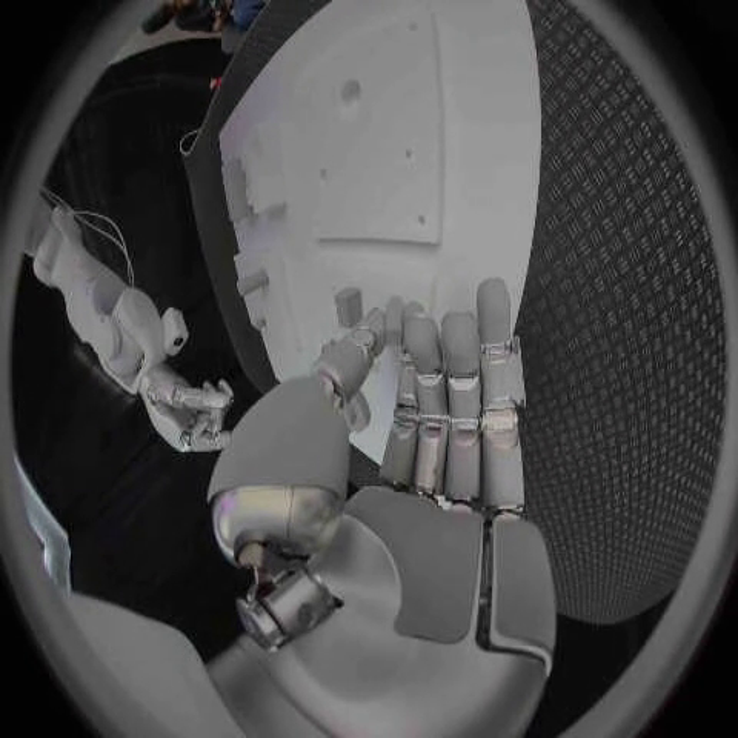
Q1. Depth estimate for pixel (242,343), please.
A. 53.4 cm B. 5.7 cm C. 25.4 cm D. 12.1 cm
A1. A. 53.4 cm

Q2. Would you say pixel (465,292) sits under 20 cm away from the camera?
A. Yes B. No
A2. A. Yes

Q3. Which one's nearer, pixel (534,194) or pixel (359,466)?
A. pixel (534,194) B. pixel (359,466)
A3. A. pixel (534,194)

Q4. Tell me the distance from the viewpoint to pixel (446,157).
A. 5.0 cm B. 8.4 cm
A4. B. 8.4 cm

